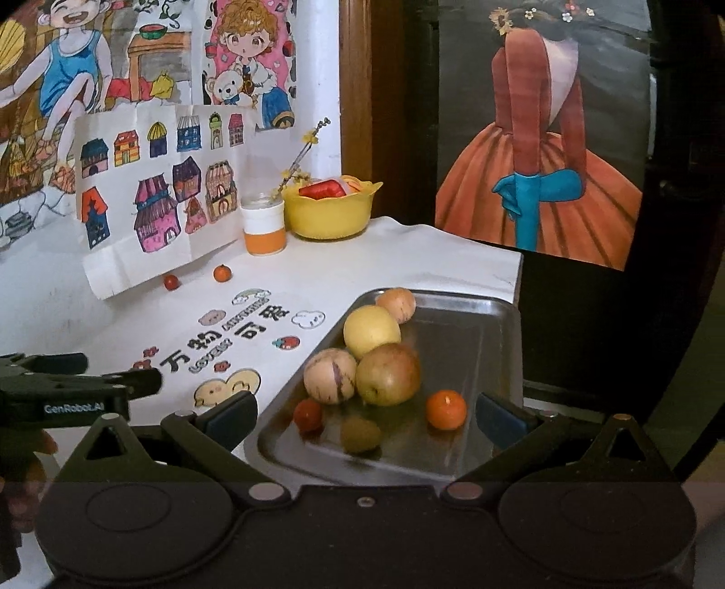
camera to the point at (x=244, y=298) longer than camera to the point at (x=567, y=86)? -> no
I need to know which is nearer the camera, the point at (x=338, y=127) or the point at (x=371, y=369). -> Going with the point at (x=371, y=369).
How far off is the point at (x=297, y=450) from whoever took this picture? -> Maybe 24.7 cm.
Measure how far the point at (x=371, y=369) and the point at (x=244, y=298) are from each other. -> I'd say 27.3 cm.
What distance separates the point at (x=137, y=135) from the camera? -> Roughly 34.4 cm.
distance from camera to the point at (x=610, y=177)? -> About 67.2 cm.
